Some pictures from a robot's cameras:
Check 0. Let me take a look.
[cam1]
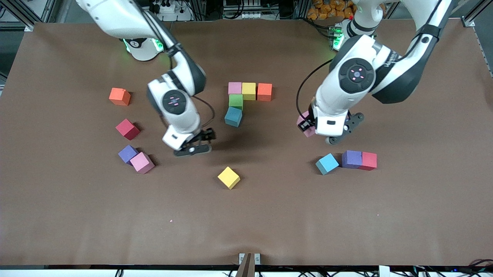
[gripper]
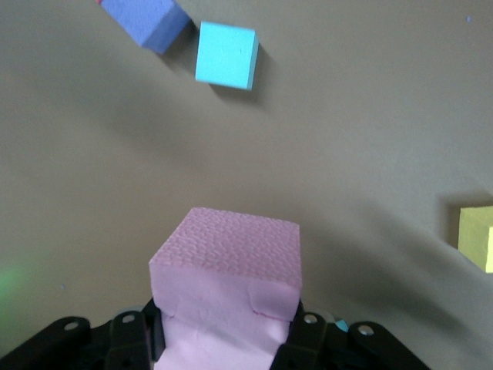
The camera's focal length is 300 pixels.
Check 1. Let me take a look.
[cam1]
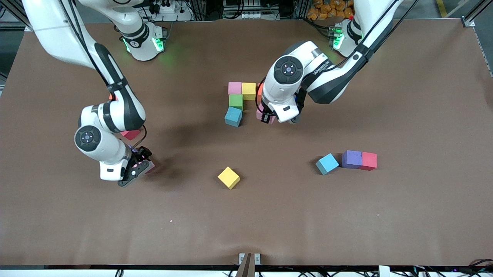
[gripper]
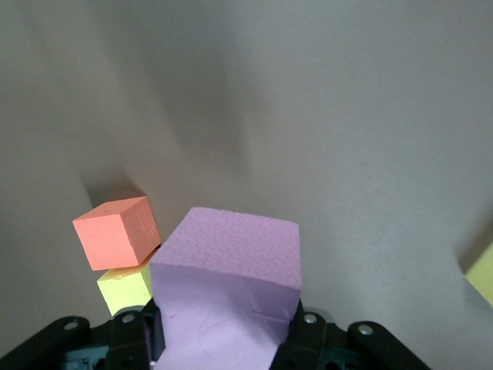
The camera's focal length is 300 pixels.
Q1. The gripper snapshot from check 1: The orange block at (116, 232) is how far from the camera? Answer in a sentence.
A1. It's about 31.2 cm away.

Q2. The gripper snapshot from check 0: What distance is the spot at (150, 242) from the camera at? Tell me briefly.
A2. Maybe 46.4 cm.

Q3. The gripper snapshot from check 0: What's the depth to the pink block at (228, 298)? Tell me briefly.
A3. 11.1 cm.

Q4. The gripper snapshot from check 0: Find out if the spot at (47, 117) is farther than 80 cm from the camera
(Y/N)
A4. N

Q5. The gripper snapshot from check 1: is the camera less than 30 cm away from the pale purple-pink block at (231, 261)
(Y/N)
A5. Y

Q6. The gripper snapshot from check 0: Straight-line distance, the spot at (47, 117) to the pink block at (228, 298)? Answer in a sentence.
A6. I'd say 44.4 cm.

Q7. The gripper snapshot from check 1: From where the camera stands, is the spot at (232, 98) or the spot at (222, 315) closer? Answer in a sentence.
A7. The closer one is the spot at (222, 315).

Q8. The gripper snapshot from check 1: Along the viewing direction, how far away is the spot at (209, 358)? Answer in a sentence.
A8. The camera is 12.5 cm from the spot at (209, 358).

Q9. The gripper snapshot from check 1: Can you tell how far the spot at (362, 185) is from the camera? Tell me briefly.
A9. 31.6 cm, roughly.

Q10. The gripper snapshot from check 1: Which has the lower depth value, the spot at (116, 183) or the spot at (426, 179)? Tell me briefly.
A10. Looks like the spot at (426, 179).

